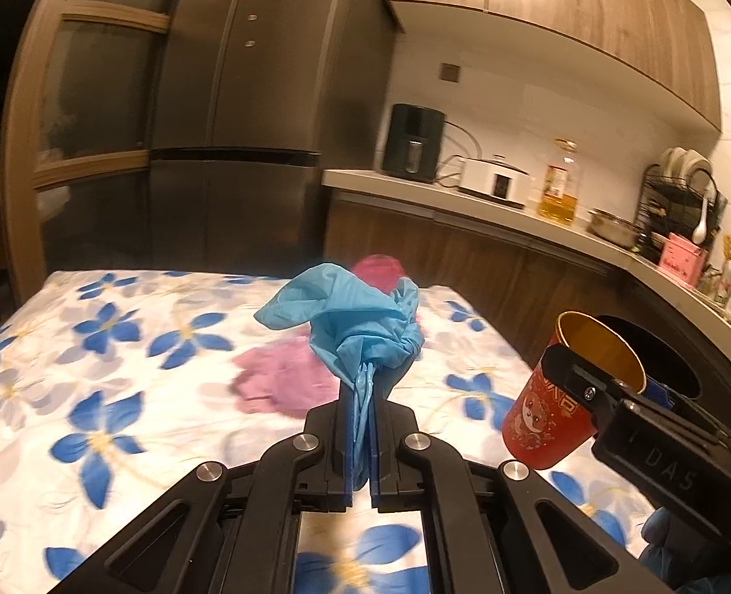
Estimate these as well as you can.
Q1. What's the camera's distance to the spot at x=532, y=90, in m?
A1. 1.046 metres

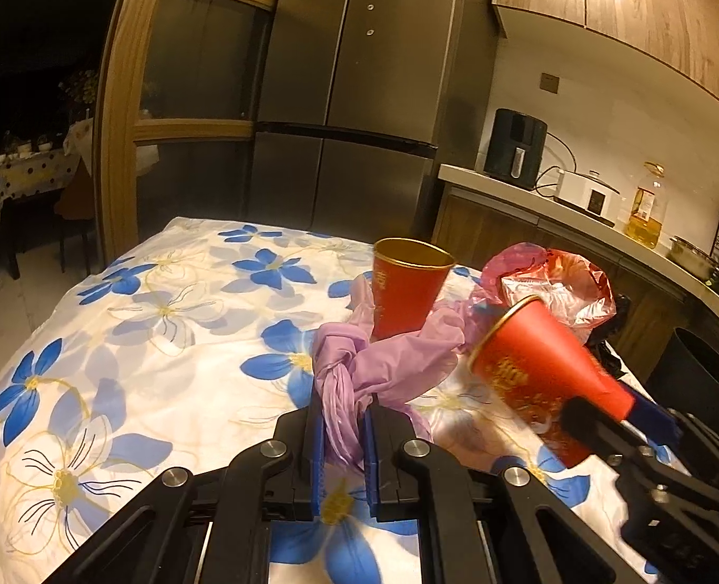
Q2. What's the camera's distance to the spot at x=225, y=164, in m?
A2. 1.192 metres

